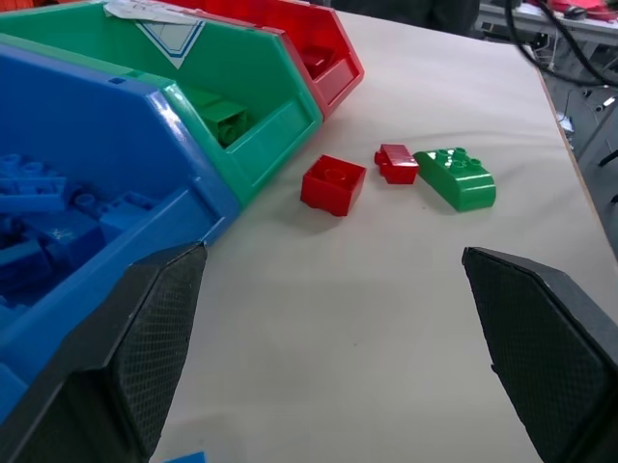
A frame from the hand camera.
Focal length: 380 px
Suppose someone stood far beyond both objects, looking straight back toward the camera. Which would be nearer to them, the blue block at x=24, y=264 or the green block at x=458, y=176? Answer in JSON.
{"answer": "the green block"}

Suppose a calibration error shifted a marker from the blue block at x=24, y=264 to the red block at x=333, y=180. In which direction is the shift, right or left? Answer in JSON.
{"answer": "right"}

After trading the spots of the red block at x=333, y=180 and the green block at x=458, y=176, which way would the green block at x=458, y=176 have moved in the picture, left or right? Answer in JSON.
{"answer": "left"}

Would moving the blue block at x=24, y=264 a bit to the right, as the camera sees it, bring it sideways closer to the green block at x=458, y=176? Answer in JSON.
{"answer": "yes"}

